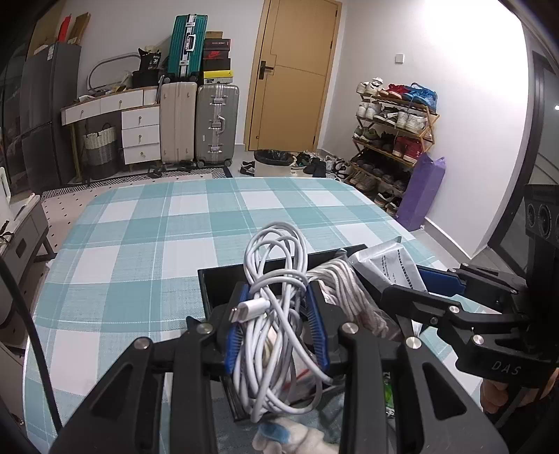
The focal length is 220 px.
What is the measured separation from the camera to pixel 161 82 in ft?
3.94

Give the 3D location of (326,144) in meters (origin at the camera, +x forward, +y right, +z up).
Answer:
(2.468, 0.597, 1.089)

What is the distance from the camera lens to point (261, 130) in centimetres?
219.9

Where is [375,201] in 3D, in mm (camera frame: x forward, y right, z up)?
(1543, 759, 242)

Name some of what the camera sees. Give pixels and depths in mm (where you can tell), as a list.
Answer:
- black box (218, 286): 175 mm
- coiled white charging cable (275, 279)
- teal-and-white checked cloth (146, 238): 286 mm

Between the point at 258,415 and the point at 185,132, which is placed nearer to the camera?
the point at 258,415

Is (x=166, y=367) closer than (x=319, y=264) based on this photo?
Yes

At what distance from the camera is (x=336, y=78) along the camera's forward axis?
200.6cm

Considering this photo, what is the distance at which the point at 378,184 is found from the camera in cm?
163.8

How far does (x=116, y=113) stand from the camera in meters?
1.24

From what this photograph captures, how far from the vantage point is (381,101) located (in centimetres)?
132.4

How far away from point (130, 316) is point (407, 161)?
1576 millimetres

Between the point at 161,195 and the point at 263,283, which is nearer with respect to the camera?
the point at 263,283

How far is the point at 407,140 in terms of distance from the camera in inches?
47.00

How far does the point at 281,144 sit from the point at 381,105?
4.280ft

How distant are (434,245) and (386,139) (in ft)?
2.89

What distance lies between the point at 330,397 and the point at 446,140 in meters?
1.66

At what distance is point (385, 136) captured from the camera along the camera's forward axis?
4.662ft
